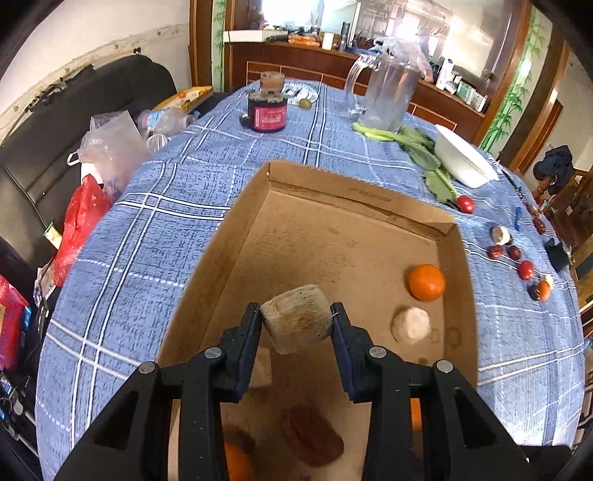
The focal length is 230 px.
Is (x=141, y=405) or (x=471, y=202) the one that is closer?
(x=141, y=405)

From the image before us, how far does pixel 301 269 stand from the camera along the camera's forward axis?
7.15 inches

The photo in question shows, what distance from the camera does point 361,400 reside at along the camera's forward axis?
0.062 meters

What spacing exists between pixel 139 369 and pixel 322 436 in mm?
100

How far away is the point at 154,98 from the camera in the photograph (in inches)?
29.02

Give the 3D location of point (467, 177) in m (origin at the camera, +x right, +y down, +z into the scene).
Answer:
(0.287, -0.120, 0.288)

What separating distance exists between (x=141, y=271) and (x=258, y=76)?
1067mm

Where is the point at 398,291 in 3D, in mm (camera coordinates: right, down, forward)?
(89, 37, 181)

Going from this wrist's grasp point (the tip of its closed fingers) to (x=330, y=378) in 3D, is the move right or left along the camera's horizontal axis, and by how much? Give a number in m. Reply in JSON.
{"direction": "right", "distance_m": 0.024}

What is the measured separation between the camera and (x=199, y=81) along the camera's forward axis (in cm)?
97.3

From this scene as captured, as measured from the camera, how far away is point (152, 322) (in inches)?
5.54

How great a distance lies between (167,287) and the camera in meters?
0.158

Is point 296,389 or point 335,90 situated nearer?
point 296,389

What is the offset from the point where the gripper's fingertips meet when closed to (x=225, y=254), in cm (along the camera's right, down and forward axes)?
(-5.1, -3.1, 3.2)

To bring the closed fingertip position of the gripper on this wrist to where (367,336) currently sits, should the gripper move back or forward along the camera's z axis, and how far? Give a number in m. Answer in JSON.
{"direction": "back", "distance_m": 0.045}

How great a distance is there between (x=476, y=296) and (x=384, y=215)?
0.142 metres

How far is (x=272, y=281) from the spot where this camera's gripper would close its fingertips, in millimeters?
47

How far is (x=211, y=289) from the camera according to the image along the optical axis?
150 mm

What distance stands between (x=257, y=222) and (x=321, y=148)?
6.23 inches

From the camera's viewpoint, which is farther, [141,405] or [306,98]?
[306,98]

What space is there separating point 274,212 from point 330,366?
5.61 inches

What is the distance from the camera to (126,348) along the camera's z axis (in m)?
0.123

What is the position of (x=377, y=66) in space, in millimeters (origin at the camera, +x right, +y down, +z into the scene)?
(128, -287, 253)

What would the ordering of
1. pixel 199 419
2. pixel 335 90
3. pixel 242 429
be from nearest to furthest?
1. pixel 199 419
2. pixel 242 429
3. pixel 335 90

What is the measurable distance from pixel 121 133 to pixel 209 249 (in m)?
0.594

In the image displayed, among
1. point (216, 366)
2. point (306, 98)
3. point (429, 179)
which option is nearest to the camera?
point (216, 366)

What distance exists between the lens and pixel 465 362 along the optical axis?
125 millimetres
